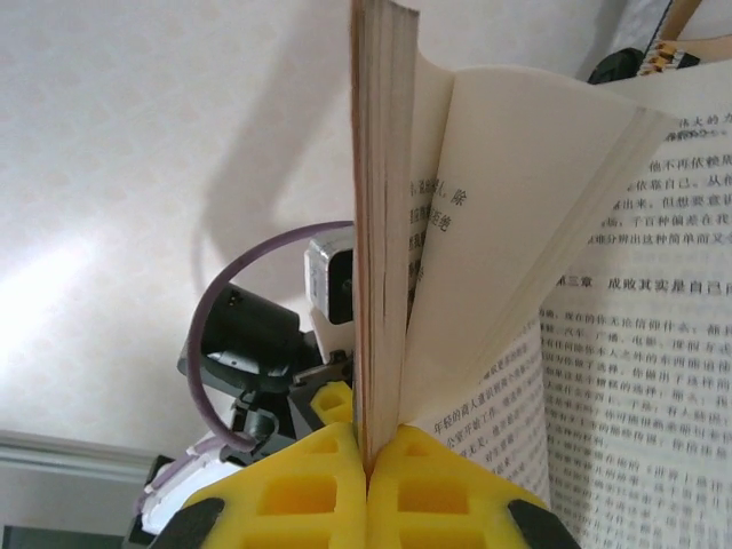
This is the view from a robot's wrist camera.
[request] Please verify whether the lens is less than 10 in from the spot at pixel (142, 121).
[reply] No.
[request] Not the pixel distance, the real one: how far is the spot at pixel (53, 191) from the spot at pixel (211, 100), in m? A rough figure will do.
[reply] 0.26 m.
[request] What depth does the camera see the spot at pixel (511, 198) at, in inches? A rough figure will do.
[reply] 5 in.
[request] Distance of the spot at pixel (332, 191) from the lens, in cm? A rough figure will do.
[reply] 68 cm.
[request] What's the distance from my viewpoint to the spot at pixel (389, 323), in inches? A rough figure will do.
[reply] 3 in.
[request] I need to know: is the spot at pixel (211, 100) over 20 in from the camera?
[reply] Yes.
